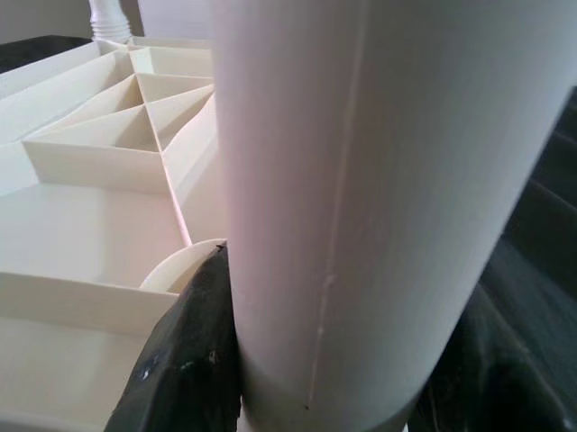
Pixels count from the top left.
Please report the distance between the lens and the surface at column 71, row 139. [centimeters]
22.4
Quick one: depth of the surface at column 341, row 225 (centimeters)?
5.1
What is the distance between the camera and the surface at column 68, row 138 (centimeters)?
22.4
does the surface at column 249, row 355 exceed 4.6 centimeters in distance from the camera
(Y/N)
Y
